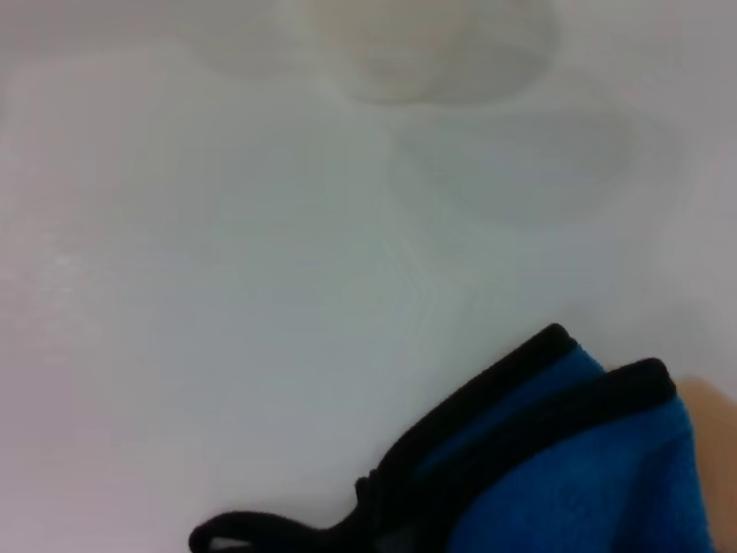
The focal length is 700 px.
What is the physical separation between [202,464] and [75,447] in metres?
0.039

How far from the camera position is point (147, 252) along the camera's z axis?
0.769ft

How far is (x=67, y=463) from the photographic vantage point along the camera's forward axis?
21.1 cm

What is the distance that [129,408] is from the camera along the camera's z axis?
0.216 metres

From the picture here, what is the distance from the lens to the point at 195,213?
9.42 inches

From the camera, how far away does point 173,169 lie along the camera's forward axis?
24.6 centimetres

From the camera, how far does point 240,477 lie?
208 mm

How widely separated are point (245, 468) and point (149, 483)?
1.13 inches

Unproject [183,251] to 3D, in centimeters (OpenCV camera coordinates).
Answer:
(-6.5, -0.9, 23.4)

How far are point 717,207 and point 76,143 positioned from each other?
22.2 cm

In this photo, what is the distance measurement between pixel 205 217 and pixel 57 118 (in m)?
0.069

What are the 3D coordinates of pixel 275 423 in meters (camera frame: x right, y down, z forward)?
(-0.031, 0.044, 0.213)

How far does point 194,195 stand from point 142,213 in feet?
0.060

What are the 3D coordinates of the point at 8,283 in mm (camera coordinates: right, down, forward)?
(-120, 2, 230)

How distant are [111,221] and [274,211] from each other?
0.182 ft

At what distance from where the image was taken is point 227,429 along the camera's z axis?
213 millimetres

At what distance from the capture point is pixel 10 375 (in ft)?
0.723

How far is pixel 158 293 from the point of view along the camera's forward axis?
0.229 m
